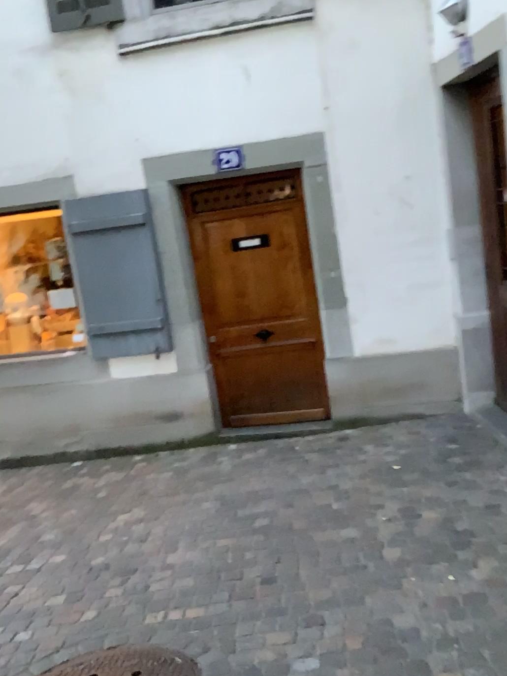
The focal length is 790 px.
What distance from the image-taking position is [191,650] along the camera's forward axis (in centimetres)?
304

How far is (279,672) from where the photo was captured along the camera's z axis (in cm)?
275

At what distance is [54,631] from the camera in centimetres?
339

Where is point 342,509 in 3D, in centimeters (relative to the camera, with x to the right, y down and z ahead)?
(47, 92, 421)

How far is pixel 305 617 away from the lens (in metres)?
3.11

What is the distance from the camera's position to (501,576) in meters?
3.15

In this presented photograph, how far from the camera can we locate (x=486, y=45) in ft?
13.6

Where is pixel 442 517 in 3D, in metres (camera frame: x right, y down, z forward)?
(0.92, 0.88, 3.86)

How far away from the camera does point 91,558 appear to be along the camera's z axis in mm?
4167

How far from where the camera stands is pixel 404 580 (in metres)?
3.26

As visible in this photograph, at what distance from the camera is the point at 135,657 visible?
3.06m
